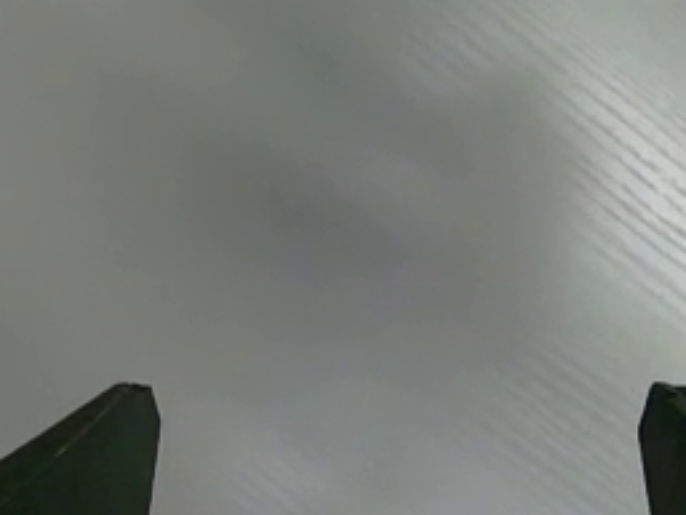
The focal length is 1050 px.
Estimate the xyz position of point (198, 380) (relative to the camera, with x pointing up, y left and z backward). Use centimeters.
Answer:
(-4.1, 4.8, -35.7)

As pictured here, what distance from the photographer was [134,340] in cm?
35.8

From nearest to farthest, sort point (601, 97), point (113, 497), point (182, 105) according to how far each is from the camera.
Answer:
point (113, 497) → point (601, 97) → point (182, 105)

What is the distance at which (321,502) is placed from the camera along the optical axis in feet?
1.167

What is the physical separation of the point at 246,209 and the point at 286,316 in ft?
0.123

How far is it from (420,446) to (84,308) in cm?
12.2

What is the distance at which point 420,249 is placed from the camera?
0.339m

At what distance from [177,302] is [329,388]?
0.058m

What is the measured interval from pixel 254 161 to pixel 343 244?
0.128 feet

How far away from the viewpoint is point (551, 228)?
0.331 metres

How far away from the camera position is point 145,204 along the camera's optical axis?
0.351 metres

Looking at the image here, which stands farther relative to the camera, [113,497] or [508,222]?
[508,222]

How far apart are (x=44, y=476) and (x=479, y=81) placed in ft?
0.805

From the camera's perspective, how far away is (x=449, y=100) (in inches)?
13.02

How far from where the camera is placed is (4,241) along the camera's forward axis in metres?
0.360

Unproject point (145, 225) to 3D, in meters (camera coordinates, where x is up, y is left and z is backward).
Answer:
(0.011, 0.065, -0.352)

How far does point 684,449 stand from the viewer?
0.416ft

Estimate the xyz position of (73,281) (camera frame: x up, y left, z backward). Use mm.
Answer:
(-8, 90, -358)

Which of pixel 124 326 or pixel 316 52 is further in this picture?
pixel 124 326

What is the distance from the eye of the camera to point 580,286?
13.09 inches

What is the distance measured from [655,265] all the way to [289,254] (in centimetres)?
11.8

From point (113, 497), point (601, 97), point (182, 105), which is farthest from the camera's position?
point (182, 105)
